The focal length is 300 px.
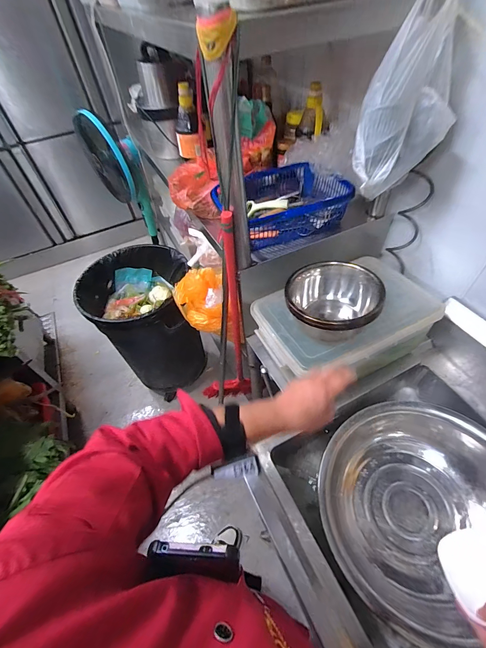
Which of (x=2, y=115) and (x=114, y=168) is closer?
(x=114, y=168)

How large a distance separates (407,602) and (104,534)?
0.73 metres

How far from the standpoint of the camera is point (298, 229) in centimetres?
79.7

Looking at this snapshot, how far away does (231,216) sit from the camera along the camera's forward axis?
2.040 ft

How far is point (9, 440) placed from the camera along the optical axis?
981 mm

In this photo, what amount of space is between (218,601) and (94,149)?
1.95 m

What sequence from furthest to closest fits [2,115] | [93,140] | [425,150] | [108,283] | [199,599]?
[2,115] → [93,140] → [108,283] → [425,150] → [199,599]

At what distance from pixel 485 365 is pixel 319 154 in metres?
0.73

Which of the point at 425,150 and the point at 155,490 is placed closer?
the point at 155,490

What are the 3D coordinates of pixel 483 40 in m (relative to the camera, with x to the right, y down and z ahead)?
(0.456, -0.539, 0.562)

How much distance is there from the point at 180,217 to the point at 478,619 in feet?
4.77

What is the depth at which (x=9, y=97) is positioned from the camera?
2.00 m

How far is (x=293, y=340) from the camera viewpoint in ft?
2.34

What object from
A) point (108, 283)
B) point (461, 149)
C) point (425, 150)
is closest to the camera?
point (425, 150)

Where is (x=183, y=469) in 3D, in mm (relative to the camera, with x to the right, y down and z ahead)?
(-80, 194, 395)

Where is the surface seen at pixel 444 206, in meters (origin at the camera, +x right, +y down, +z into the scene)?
(0.519, -0.303, 0.761)

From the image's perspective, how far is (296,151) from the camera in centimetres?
89.4

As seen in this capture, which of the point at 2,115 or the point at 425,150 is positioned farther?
the point at 2,115

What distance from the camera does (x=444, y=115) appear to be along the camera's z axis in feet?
1.86

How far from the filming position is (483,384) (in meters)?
0.78

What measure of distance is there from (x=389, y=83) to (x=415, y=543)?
103.8 centimetres

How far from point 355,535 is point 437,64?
1.03 meters

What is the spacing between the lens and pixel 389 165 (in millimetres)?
594
